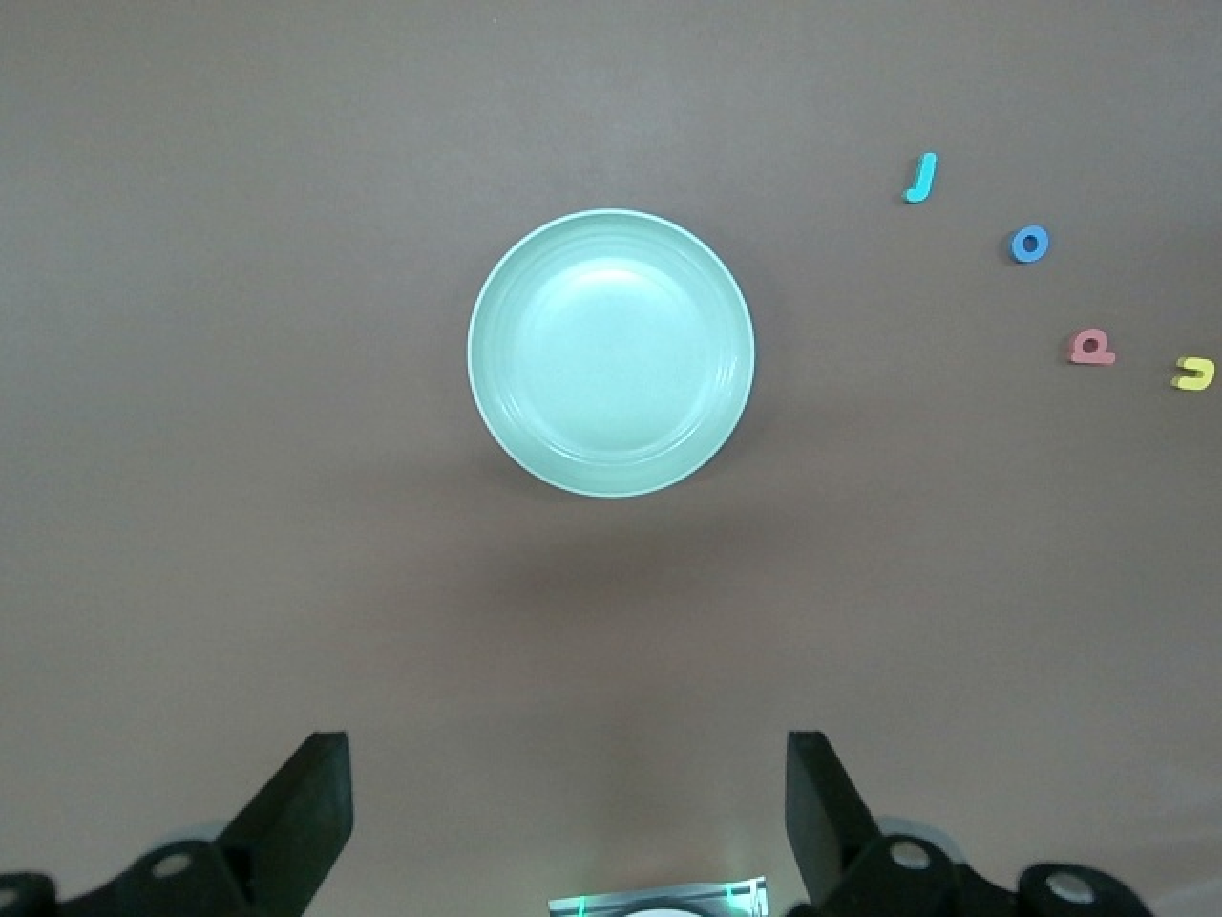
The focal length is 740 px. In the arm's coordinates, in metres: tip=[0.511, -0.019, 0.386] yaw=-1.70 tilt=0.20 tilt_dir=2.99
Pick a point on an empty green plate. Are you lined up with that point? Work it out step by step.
Empty green plate: pixel (611, 354)
Going straight down, the gripper lands at: (603, 402)
Offset right in the picture ≈ 0.007 m
Offset up in the picture ≈ 0.034 m
Picture right, in the arm's axes = (cos(yaw), sin(yaw)) = (cos(-1.70), sin(-1.70)) = (-0.129, -0.992)
Picture up, in the arm's axes = (-sin(yaw), cos(yaw)) = (0.992, -0.129)
Move = offset right × picture right + offset up × picture up = 0.007 × (-0.129, -0.992) + 0.034 × (0.992, -0.129) = (0.033, -0.011) m
New position = tip + move = (0.511, -0.019) + (0.033, -0.011) = (0.544, -0.030) m
Length of the move = √(0.033² + (-0.011)²) = 0.035 m
Lined up (within 0.02 m)? 0.035 ≥ 0.02, so no
